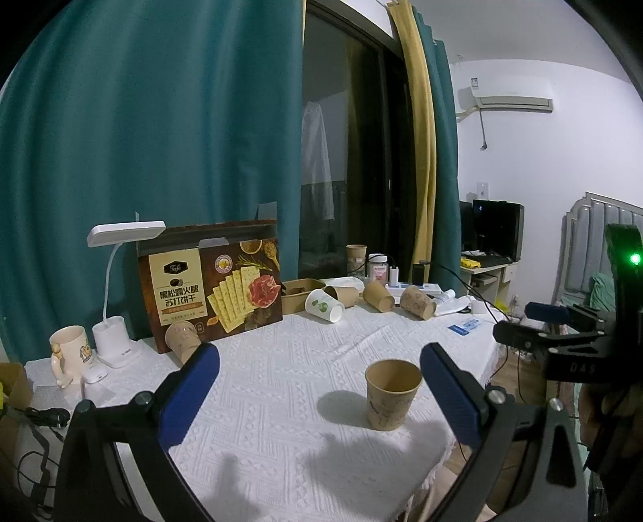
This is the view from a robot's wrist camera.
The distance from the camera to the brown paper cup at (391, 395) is 25.3 centimetres.
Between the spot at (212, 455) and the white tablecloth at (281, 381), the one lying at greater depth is the white tablecloth at (281, 381).
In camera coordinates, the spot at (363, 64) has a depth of 117.1 centimetres.
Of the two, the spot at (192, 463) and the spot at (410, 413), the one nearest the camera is the spot at (192, 463).
